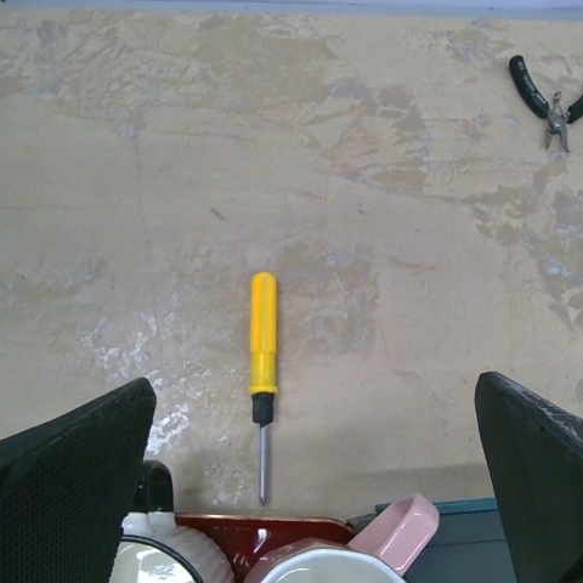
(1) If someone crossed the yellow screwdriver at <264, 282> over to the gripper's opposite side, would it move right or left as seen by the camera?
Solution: right
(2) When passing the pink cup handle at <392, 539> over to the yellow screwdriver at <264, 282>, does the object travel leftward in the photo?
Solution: yes
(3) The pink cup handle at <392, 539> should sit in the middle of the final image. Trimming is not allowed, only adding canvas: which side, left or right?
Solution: right
